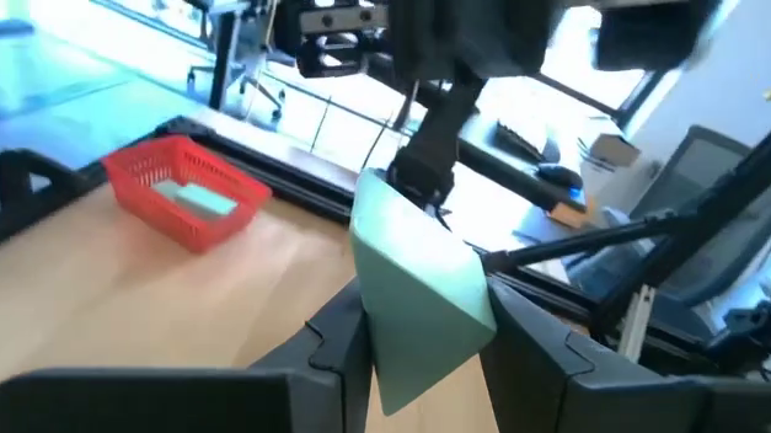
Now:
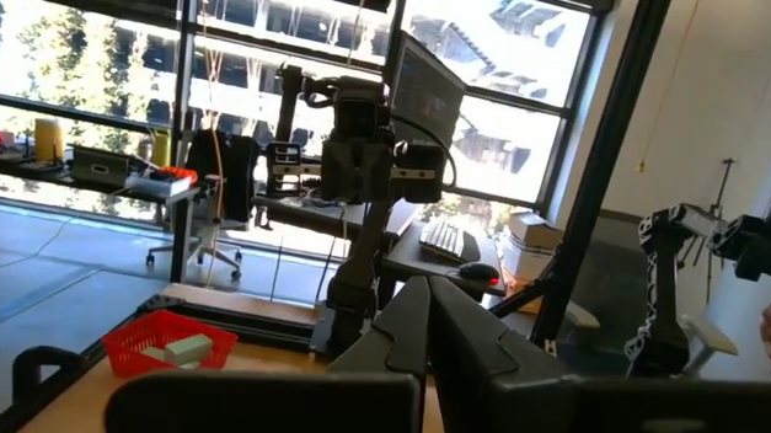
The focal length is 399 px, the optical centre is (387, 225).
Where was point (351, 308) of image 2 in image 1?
[418, 189]
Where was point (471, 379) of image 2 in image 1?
on the gripper
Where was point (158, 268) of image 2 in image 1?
[198, 89]
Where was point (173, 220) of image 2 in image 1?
[217, 38]
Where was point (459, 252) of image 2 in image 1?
[540, 148]
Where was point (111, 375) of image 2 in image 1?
[114, 206]
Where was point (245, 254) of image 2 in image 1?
[290, 93]
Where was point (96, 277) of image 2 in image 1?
[134, 83]
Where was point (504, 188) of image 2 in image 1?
[588, 85]
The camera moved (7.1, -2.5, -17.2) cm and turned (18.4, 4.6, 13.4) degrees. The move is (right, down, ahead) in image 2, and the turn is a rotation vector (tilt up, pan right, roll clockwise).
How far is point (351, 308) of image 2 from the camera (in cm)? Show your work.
Same point in image 1: (418, 189)
Lens distortion: small
Corrected for the turn = (418, 189) rotated by (-18.4, -4.6, -13.4) degrees = (392, 315)
Disparity in x = 392 - 351 = 41 px
Pixels from centre = 392 - 387 = 5 px
Depth = (focal length * move right - pixels from centre * move ahead) / disparity = (399 * 7.1 - 5 * (-17.2)) / 41 = (2832.9 - (-86)) / 41 = 2918.9 / 41 = 71.2 cm
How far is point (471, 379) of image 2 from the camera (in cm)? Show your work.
Same point in image 1: it moves with the camera, so can't triangulate
Depth: about 6.4 cm
